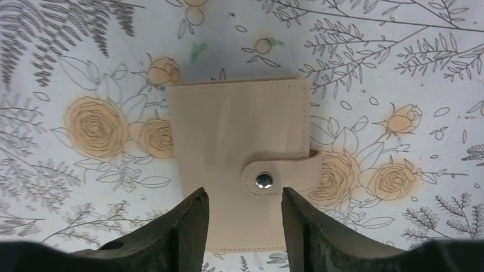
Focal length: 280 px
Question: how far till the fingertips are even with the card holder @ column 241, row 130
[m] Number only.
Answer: 0.026

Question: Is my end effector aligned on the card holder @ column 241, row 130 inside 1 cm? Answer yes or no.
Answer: No

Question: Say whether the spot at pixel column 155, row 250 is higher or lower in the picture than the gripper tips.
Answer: Lower

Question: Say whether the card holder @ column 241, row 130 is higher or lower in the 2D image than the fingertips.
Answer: Higher

